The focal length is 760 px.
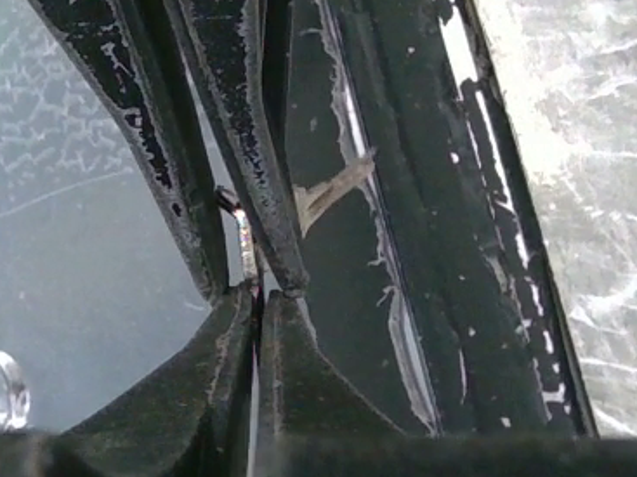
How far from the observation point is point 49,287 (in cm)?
50.5

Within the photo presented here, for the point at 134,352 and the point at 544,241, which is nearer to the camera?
the point at 544,241

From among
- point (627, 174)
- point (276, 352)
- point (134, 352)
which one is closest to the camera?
point (276, 352)

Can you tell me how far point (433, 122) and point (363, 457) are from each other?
319 mm

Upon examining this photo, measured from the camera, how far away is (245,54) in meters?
0.11

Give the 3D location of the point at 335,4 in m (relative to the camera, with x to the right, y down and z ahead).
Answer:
(0.008, -0.114, 0.364)

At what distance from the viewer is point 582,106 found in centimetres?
30.7

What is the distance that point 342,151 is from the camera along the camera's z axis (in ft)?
1.20

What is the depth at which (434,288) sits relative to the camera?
1.140 ft

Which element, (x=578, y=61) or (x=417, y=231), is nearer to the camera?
(x=578, y=61)

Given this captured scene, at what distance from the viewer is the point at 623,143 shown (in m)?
0.30

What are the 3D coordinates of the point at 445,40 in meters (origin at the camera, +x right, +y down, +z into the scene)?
(0.057, -0.089, 0.337)

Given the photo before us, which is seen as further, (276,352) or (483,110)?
(483,110)

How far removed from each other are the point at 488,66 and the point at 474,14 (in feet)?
0.08

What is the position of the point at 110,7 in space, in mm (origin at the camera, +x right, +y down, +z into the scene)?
(-30, -34, 107)

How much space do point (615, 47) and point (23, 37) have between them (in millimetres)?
384

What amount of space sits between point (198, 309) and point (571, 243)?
211 mm

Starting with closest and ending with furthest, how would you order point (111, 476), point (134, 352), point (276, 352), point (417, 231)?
1. point (111, 476)
2. point (276, 352)
3. point (417, 231)
4. point (134, 352)

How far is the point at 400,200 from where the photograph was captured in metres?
0.35

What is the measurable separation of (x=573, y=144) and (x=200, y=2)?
0.23m

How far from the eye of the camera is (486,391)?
33.8 centimetres

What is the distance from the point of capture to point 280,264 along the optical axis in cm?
13.8
